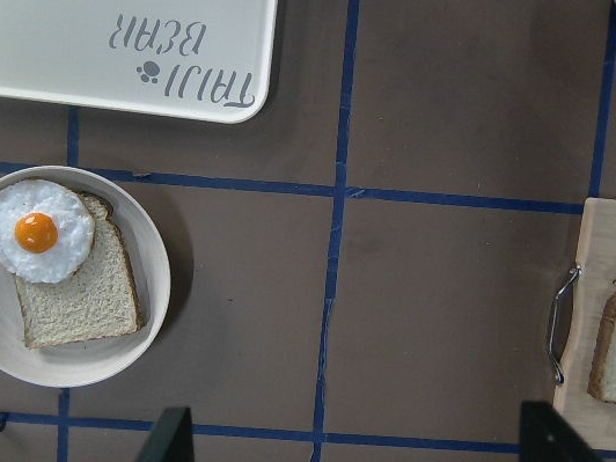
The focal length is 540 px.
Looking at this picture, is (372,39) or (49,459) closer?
(372,39)

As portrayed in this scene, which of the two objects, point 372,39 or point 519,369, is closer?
point 372,39

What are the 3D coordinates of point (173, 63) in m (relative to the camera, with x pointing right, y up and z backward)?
(-0.119, 0.149, -0.475)

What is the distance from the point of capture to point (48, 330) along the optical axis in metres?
0.487

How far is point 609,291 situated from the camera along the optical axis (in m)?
0.493

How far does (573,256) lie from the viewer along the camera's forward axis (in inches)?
19.78

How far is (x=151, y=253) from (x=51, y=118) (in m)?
0.150

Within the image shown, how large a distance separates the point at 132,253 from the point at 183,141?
4.35 inches

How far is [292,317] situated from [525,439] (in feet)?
1.221

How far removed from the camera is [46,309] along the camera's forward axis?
0.484 m

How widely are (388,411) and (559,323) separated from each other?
18.3 centimetres

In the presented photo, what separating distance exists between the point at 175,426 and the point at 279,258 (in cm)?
36.6

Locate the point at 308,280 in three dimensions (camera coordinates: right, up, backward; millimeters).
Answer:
(1, -46, -502)

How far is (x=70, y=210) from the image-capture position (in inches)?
18.39

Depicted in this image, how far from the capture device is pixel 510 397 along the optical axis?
1.702 feet

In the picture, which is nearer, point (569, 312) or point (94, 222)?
point (94, 222)

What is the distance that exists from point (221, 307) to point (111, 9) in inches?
11.12

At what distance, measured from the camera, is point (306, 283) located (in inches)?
19.78

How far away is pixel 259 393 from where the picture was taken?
0.515m

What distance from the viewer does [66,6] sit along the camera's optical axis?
46.8 cm

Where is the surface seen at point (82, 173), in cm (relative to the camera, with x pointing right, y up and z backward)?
(-19.2, 4.9, -46.0)
